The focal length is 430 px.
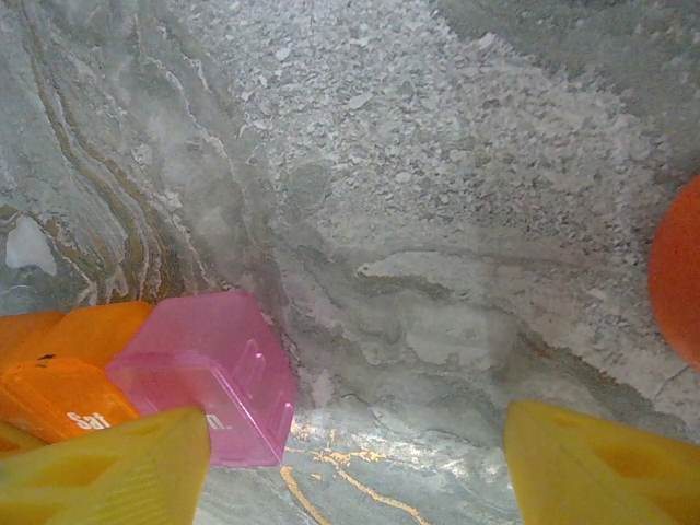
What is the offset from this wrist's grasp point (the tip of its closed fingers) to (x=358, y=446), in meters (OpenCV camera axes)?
(0.001, 0.012, 0.017)

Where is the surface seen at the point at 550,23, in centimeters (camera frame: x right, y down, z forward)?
(4.1, -4.9, 8.6)

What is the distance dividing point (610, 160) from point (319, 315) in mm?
73

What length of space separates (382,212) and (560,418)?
0.185 ft

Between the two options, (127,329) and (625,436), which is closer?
(625,436)

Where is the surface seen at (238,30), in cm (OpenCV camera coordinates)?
(-2.8, -5.8, 10.6)

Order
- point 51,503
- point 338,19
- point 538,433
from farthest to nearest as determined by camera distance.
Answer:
1. point 338,19
2. point 538,433
3. point 51,503

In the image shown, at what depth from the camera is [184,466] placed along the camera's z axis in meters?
0.08

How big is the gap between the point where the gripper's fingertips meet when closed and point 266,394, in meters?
0.02

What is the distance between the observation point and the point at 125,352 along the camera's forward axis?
3.57 inches

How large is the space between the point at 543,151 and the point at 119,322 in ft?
0.34

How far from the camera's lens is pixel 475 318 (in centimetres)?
9.7

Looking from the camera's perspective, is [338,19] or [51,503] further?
[338,19]

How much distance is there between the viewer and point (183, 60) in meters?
0.11

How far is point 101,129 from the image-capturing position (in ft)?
0.40

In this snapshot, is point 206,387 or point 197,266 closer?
point 206,387

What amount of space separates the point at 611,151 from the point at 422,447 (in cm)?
7.9

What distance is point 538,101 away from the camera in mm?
88

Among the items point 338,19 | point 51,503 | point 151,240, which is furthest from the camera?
point 151,240

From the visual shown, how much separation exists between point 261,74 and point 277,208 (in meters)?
0.03

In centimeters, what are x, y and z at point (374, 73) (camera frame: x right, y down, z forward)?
(0.5, -4.3, 9.7)

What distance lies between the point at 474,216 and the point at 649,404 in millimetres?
54

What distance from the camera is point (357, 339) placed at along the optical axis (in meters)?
0.11

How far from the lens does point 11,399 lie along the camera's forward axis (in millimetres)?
106

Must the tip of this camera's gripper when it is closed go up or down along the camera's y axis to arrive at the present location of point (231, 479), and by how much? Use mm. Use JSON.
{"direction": "down", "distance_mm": 27}

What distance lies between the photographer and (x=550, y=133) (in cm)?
8.8

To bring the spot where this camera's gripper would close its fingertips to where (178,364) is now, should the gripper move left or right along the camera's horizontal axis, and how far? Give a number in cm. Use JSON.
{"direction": "left", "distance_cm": 3.6}
